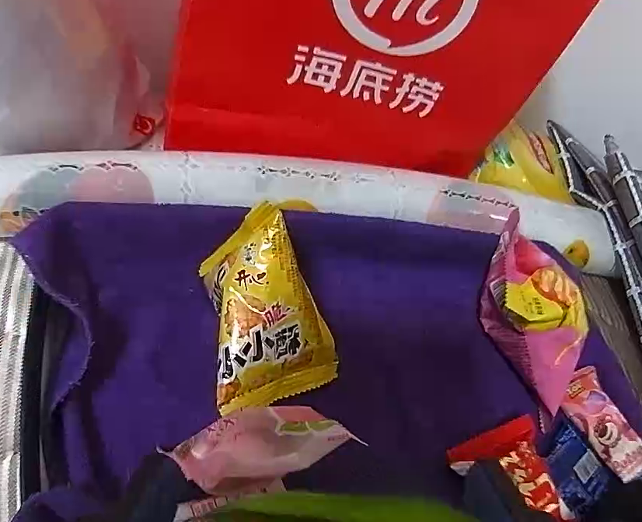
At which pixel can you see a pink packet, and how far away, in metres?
(535, 314), 0.231 metres

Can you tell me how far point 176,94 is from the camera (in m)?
0.26

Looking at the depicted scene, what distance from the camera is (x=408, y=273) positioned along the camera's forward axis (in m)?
0.30

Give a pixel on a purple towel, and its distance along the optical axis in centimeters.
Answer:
(391,306), 27.8 centimeters

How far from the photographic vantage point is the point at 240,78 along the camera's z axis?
10.38 inches

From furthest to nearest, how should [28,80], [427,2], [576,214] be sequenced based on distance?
[576,214]
[427,2]
[28,80]

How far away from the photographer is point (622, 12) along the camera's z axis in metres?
0.38

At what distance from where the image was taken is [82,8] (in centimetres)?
20.9

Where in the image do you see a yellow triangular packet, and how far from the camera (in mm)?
(270,322), 196 mm

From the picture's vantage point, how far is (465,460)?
21.3cm

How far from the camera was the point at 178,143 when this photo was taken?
0.29m

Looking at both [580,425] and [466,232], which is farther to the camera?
[466,232]

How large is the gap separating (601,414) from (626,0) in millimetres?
412

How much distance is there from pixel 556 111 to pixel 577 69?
57 millimetres

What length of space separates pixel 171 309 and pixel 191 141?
0.379 feet

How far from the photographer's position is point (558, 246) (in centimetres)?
34.5

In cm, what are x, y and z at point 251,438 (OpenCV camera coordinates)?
(-2.5, 6.2, 15.9)

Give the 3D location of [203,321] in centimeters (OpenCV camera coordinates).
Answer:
(-5.8, 2.9, 23.0)

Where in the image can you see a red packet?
[519,466]

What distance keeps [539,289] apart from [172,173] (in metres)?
0.20

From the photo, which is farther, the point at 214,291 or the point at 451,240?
the point at 451,240
